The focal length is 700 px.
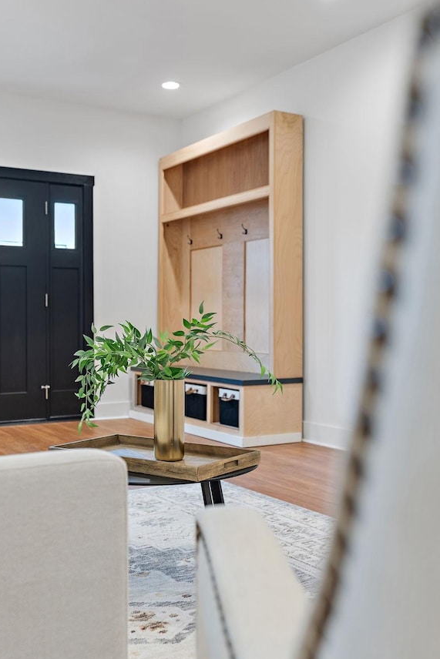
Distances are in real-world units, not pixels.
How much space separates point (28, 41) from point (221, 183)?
1926mm

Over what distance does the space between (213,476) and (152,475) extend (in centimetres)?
19

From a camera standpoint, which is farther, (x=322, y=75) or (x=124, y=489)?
(x=322, y=75)

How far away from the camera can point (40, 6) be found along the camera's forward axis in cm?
429

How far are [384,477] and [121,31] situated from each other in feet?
16.0

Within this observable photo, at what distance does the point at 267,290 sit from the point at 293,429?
1.11 m

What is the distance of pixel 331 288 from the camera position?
4.81 meters

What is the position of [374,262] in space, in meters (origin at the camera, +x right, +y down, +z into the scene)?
(0.06, -0.03, 0.26)

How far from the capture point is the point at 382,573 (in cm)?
29

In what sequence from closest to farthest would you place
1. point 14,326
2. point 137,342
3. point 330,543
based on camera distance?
1. point 330,543
2. point 137,342
3. point 14,326

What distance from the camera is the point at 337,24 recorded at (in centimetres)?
447

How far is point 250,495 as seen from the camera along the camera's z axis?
3.32 metres

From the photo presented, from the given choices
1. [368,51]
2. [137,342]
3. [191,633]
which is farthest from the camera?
[368,51]

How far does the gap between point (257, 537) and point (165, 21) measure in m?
4.39

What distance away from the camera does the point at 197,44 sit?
4856 millimetres

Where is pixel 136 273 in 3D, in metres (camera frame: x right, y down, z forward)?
(-0.77, -0.52, 6.47)

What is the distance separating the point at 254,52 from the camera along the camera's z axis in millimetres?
4970

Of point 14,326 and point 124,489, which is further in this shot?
point 14,326

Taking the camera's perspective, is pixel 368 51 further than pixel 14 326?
No

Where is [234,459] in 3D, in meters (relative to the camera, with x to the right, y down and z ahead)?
(0.05, 0.41, 2.20)

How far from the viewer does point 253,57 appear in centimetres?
506

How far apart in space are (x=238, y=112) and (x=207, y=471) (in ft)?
14.4

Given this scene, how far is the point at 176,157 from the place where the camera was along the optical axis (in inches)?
245
